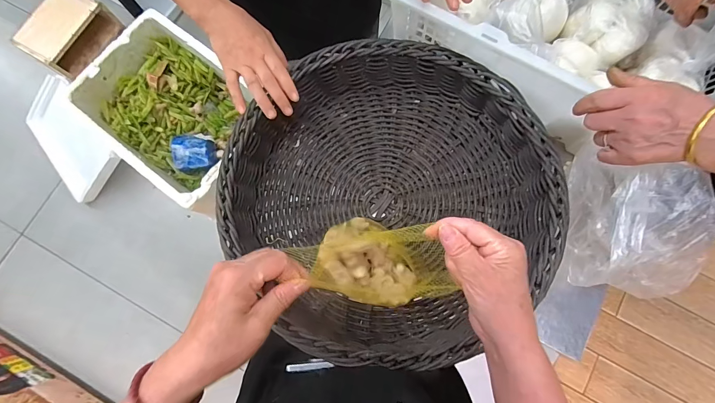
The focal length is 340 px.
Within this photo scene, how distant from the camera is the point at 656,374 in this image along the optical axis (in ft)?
3.909

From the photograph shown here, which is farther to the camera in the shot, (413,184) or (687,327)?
(687,327)

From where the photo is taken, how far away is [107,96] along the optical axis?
3.885 ft

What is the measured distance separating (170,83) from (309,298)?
105.6 cm

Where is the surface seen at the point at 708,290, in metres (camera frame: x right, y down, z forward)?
(1.321, 0.335, 1.264)

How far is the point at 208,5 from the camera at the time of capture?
43.8 cm

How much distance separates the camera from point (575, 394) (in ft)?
3.954

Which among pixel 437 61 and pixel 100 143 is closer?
pixel 437 61

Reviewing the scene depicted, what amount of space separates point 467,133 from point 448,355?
0.322 m

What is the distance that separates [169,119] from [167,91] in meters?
0.098

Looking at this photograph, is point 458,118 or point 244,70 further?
point 458,118

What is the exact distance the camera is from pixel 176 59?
121.0 centimetres

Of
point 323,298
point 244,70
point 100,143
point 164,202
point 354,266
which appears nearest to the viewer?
point 354,266

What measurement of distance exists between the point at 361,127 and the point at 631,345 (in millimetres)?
1375

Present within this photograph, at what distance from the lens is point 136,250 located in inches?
55.09

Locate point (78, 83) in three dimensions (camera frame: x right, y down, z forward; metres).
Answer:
(-0.937, -0.397, 1.128)

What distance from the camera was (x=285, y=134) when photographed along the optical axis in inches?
21.21

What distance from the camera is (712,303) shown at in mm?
1265

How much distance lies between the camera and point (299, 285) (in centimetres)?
28.4

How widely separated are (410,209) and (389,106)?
0.559 feet

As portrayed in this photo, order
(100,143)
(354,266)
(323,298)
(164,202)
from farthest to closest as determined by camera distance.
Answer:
1. (164,202)
2. (100,143)
3. (323,298)
4. (354,266)

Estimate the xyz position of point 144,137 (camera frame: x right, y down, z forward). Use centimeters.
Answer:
(-73.3, -21.8, 115.4)

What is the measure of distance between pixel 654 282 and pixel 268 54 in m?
0.560
